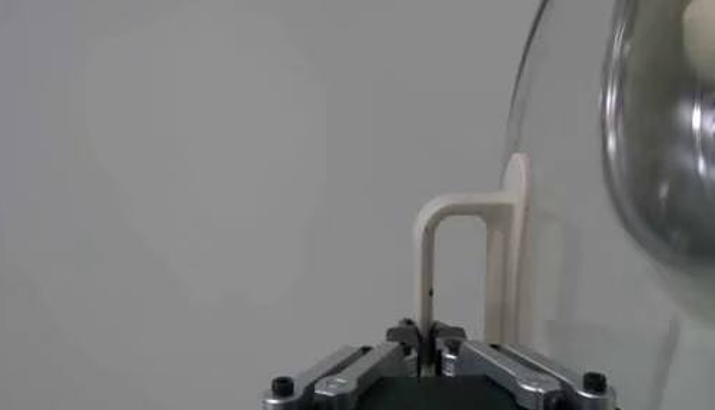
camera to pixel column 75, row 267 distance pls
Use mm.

612

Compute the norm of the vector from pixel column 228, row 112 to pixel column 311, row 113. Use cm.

10

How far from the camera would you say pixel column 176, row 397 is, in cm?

63

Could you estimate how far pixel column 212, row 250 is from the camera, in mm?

589

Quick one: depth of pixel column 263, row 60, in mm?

540

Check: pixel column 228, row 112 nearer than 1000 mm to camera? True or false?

True.

